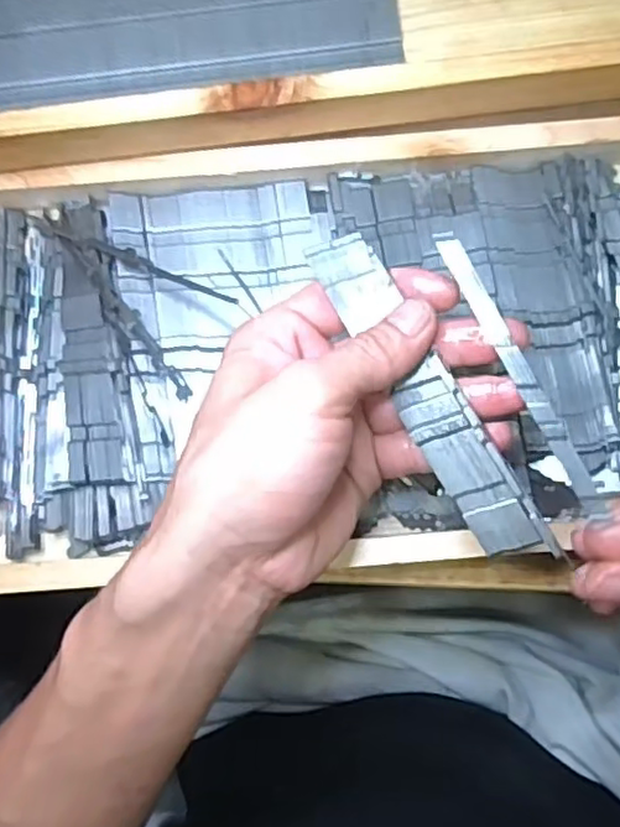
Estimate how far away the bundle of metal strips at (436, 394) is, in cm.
28.7
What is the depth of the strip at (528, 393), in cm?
27.5
